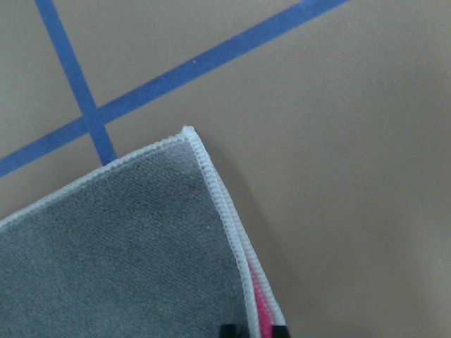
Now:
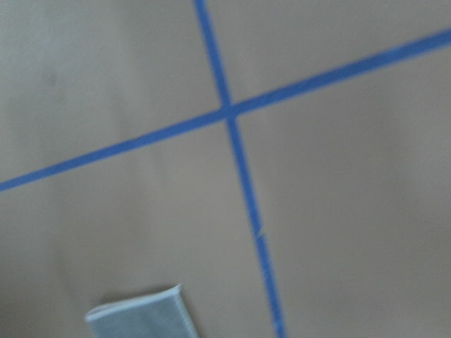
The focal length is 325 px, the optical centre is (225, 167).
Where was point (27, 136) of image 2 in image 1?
out of view
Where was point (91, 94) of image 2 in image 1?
out of view
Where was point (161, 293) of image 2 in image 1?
out of view
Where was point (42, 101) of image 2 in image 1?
out of view
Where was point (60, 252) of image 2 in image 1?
out of view
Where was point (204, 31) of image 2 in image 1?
out of view
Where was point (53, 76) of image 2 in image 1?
out of view
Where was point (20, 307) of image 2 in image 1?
out of view
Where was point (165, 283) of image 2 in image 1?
out of view
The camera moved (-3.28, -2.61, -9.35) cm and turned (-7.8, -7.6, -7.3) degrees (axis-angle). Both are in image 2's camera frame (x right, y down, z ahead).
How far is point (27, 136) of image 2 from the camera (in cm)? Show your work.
Match in image 1: out of view, so can't triangulate
Depth by eye: about 35.5 cm
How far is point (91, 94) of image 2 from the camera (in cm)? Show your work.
Match in image 1: out of view, so can't triangulate
Depth by eye: about 31.8 cm
